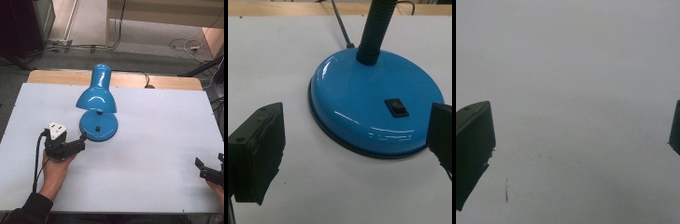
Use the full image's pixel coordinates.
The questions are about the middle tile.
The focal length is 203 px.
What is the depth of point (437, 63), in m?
0.291
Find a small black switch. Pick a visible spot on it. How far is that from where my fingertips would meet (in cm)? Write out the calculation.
Where the fingertips would meet: at (353, 115), depth ≈ 11.2 cm
Small black switch: at (396, 107), depth ≈ 18.3 cm
Forward = object depth - fingertip depth = 18.3 - 11.2 = 7.1 cm
Right of the fingertips ≈ 4.5 cm
Down from the fingertips ≈ -0.6 cm
Distance = sqrt(forward^2 + right^2 + down^2) = sqrt(7.1^2 + 4.5^2 + (-0.6)^2) = 8.4 cm
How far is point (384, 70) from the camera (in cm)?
22.1
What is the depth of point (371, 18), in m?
0.194
